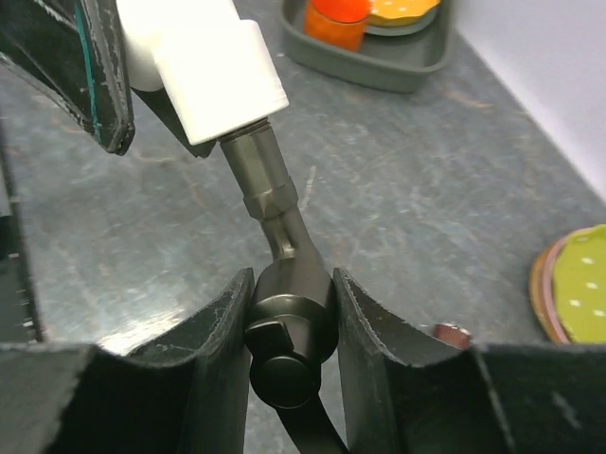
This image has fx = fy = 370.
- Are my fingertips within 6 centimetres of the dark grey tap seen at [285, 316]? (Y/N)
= Y.
